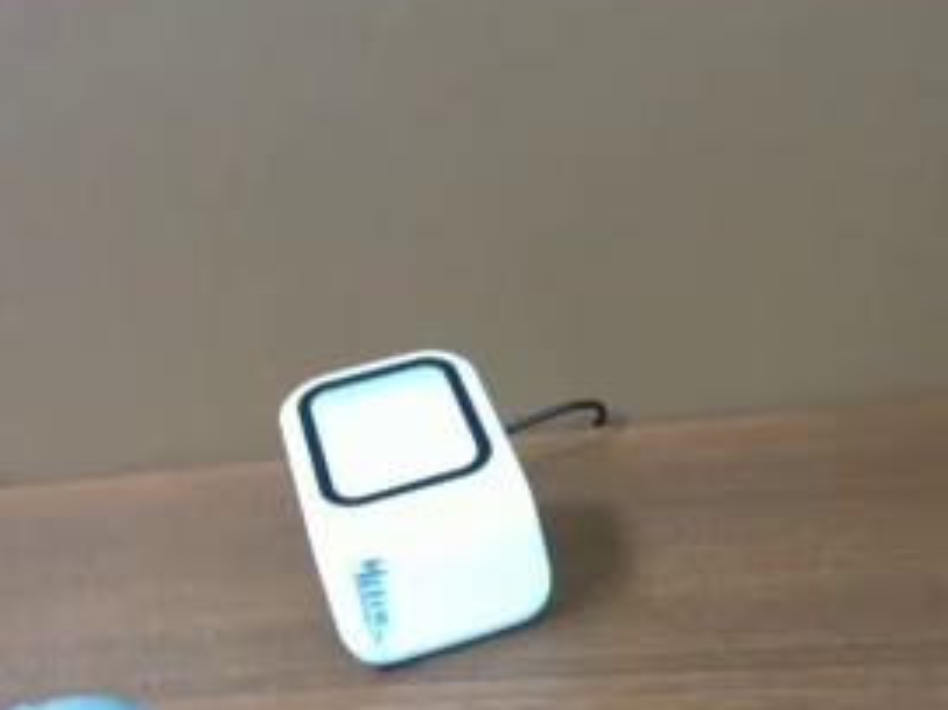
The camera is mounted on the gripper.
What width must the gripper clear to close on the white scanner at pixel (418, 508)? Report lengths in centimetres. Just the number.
8.6

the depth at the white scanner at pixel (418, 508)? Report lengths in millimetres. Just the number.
451

